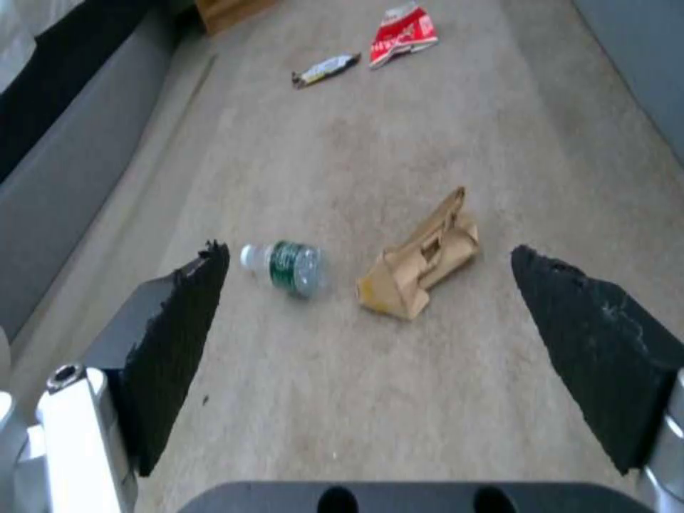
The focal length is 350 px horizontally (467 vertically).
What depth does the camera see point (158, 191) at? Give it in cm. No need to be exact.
93 cm
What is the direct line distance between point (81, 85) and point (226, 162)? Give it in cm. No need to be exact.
53 cm
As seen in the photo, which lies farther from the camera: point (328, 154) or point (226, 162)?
Point (226, 162)
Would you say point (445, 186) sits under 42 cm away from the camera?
No
